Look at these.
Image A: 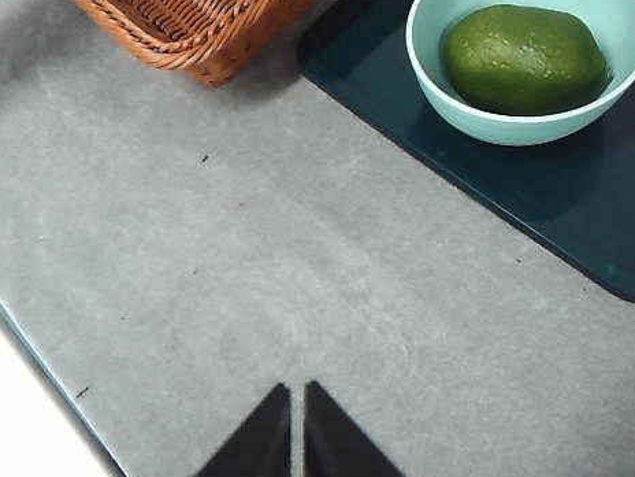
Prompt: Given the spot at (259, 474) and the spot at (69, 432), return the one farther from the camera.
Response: spot at (69, 432)

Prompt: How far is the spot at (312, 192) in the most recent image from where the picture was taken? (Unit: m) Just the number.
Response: 0.367

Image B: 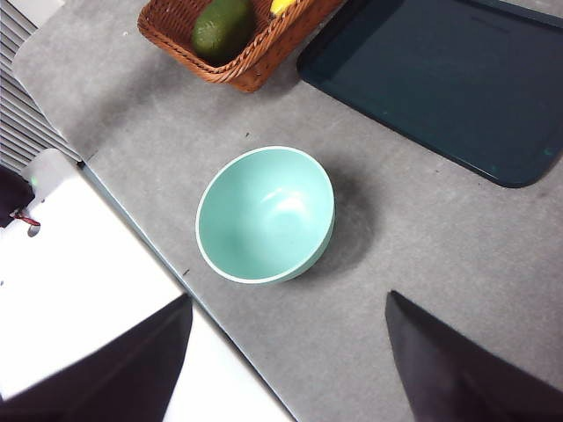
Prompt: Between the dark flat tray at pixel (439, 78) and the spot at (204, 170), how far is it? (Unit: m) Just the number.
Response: 0.250

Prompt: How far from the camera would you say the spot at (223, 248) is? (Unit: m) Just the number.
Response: 0.338

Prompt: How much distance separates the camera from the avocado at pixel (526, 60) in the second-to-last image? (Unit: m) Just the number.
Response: 0.319

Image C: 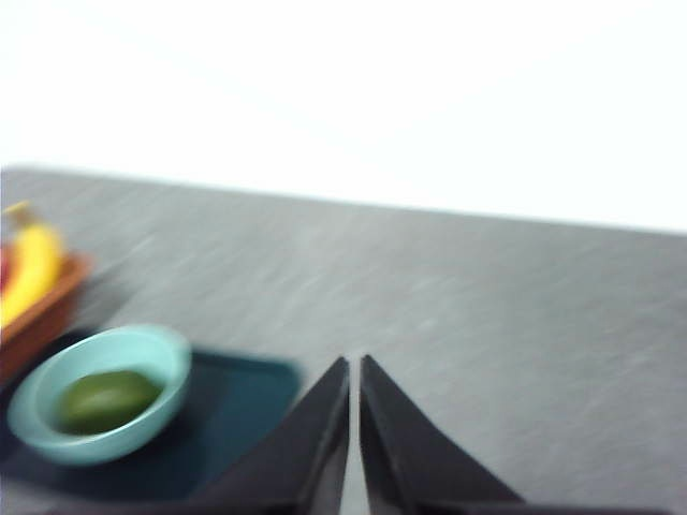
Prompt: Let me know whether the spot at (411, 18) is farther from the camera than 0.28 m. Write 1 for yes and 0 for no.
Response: 1

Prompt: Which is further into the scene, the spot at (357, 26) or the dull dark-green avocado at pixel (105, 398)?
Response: spot at (357, 26)

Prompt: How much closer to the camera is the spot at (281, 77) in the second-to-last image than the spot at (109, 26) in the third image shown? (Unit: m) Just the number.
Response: 0.273

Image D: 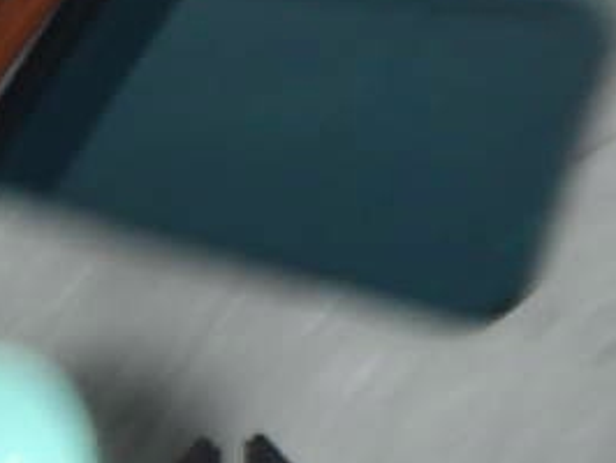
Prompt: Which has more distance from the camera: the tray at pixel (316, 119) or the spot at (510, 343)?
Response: tray at pixel (316, 119)

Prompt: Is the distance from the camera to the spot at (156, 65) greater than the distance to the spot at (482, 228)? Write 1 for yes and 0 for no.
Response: 1

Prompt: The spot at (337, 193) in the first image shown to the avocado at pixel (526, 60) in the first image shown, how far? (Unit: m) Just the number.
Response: 0.121

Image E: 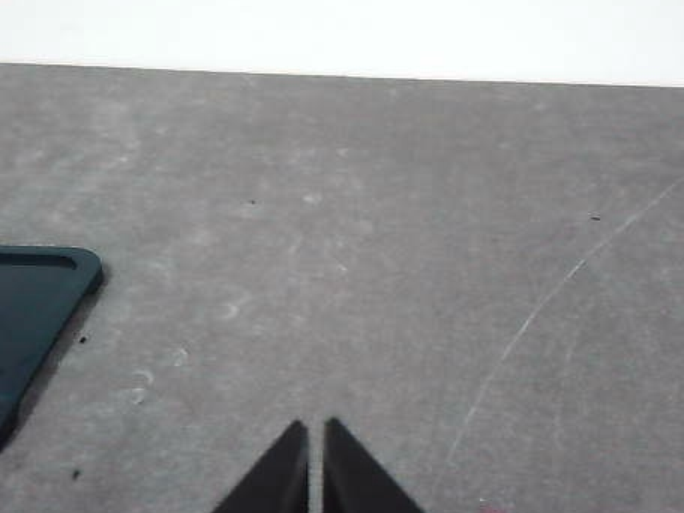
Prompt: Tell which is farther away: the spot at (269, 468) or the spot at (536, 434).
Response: spot at (536, 434)

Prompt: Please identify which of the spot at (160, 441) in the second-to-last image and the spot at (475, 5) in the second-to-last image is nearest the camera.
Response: spot at (160, 441) in the second-to-last image

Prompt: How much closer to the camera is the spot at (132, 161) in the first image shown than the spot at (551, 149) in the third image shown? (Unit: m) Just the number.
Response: 0.253

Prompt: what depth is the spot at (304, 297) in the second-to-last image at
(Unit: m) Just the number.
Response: 0.394

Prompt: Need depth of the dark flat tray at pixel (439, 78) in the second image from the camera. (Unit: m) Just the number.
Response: 0.370

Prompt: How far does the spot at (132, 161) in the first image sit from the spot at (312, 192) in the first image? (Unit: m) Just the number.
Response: 0.124

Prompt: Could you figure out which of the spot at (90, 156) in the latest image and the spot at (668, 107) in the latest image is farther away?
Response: spot at (668, 107) in the latest image

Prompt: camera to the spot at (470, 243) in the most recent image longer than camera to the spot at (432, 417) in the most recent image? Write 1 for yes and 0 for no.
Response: 1

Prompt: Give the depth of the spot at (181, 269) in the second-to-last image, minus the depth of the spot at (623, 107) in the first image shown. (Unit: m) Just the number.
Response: 0.063

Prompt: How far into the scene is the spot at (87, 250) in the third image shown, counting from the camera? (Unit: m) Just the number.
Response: 0.661

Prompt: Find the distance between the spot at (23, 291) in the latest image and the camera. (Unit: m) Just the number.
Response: 0.349

